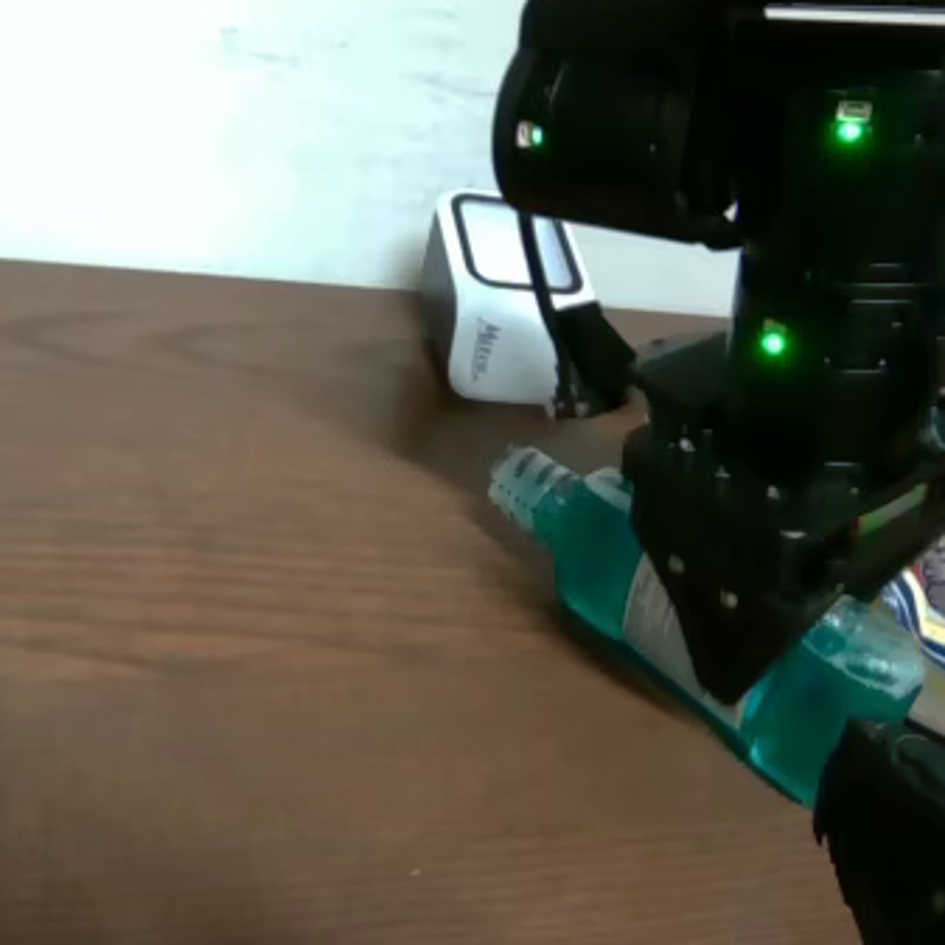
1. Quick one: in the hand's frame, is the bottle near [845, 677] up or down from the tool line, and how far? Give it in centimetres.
down: 12.5 centimetres
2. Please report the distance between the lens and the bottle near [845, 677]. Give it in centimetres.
approximately 29.2 centimetres
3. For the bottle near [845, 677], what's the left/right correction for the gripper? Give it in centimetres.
right: 15.0 centimetres
